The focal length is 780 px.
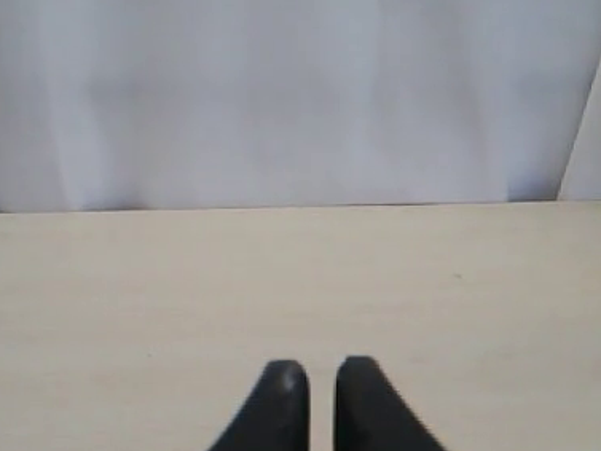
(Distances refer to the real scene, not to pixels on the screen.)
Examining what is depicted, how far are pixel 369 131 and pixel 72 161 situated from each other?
27.2 centimetres

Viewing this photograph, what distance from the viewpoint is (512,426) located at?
46.9cm

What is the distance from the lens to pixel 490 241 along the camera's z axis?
69.9 centimetres

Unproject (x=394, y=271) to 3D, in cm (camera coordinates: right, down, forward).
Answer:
(7.7, 3.8, 64.1)

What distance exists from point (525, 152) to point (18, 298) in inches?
18.72

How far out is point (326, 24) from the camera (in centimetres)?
67.7

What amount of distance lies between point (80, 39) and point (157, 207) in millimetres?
169

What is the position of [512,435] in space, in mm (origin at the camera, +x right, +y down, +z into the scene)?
(124, 124, 462)

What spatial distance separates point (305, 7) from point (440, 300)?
0.272m

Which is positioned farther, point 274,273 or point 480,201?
point 480,201

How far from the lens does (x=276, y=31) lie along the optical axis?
2.217 ft

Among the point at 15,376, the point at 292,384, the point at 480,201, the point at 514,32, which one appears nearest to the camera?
the point at 292,384

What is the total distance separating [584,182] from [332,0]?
31.5 centimetres

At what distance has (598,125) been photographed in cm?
75.5

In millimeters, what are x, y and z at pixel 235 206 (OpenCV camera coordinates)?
(-63, -18, 751)

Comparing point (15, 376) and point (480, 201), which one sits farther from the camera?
point (480, 201)

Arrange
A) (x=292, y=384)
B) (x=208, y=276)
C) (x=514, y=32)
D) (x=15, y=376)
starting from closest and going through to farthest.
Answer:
1. (x=292, y=384)
2. (x=15, y=376)
3. (x=208, y=276)
4. (x=514, y=32)

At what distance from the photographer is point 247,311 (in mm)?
579

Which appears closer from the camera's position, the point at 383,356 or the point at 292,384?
the point at 292,384

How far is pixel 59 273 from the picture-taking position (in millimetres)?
623

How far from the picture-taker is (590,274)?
0.648 metres

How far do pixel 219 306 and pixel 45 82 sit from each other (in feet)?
0.855

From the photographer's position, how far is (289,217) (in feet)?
2.405
